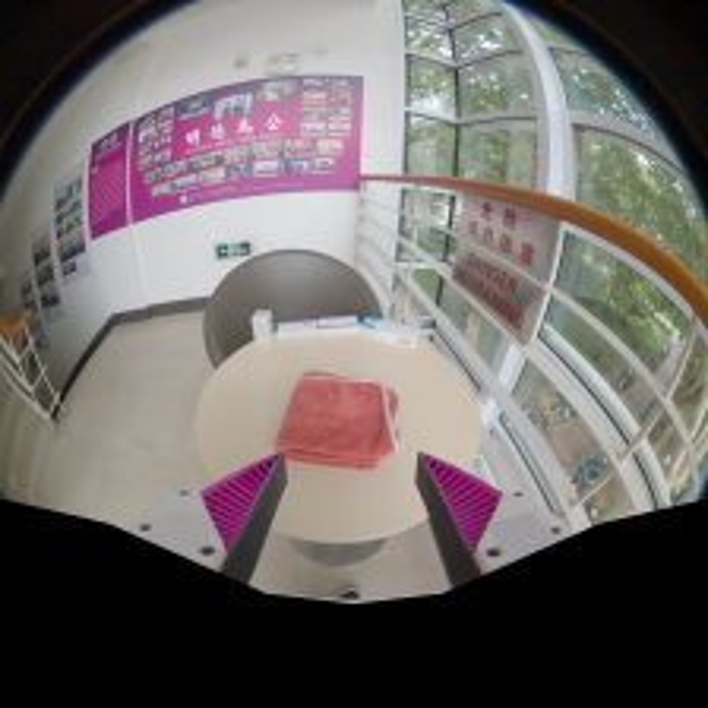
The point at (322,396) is 0.05 metres above the tabletop.
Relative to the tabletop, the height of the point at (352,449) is 0.04 metres.
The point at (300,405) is 0.05 metres above the tabletop.
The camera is 0.41 metres above the tabletop.
